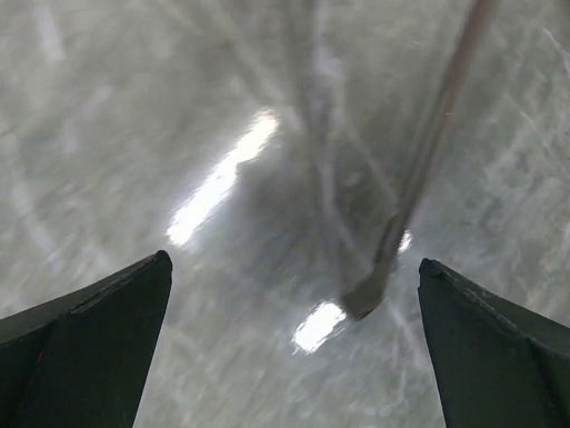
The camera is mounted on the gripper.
> How far off is the spot at pixel (456, 110) from whoever took this picture? Use a full sentence.
The estimated depth of the spot at pixel (456, 110) from the camera is 0.206 meters.
> Is it the spot at pixel (220, 92) or the spot at pixel (42, 308) that's farther from the camera? Use a full sentence.
From the camera's viewpoint, the farther of the spot at pixel (220, 92) and the spot at pixel (42, 308) is the spot at pixel (220, 92).
> Quick one: the spot at pixel (153, 346) nearer the lens than the spot at pixel (9, 58)? Write 1 for yes and 0 for no.
1
> How far does the spot at pixel (42, 308) sit from the spot at pixel (403, 281)? Use a full sentence.
Measured in 3D, the distance from the spot at pixel (403, 281) to the spot at pixel (42, 308) is 0.168 meters.
> Distance from the spot at pixel (9, 58) to the spot at pixel (153, 346)? Use a full sentence.
In the real scene, the spot at pixel (153, 346) and the spot at pixel (9, 58) are separated by 0.171 meters, point to point.
> Say the depth of the spot at pixel (506, 113). Use a full sentence.
In this image, the depth of the spot at pixel (506, 113) is roughly 0.204 meters.
> Quick one: depth of the spot at pixel (403, 281)? Use a full sentence.
The depth of the spot at pixel (403, 281) is 0.221 meters.
> What distance separates the spot at pixel (506, 113) from the spot at pixel (456, 110)? Use a full sentence.
Measured in 3D, the distance from the spot at pixel (506, 113) to the spot at pixel (456, 110) is 0.024 meters.
